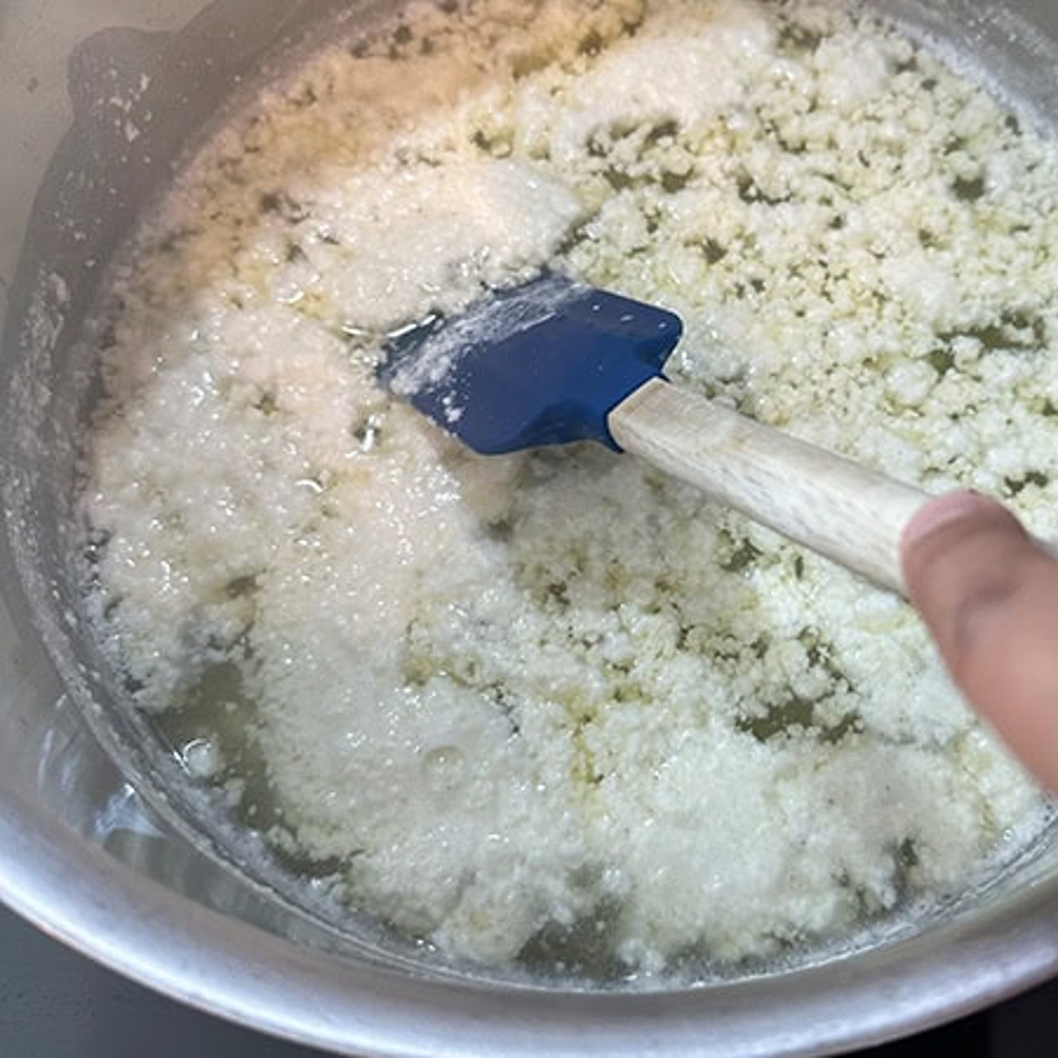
Checking: how far is the spatula near (635, 410) from the blue silicone spatula head near (532, 365), in cm? Return JSON. -> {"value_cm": 4}
Which has the larger depth value, the blue silicone spatula head near (532, 365) or the wooden spatula handle near (772, 478)? Return JSON. -> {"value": "blue silicone spatula head"}
Find the distance between the spatula near (635, 410) and the camera. Measure in cm. Return JSON. -> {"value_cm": 56}
Estimate the real-world distance between the wooden spatula handle near (772, 478) and the surface at (269, 626). Measure in cm. Return JSON. -> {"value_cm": 17}
For this image, determine the depth of the surface at (269, 626). Measure in cm. Return JSON. -> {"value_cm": 61}
What's the depth of the surface at (302, 628) in this frame, in cm? Return JSON. -> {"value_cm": 60}
how far away is the surface at (781, 697) from the camera in this shot
Measure in cm. Return JSON. -> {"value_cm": 59}
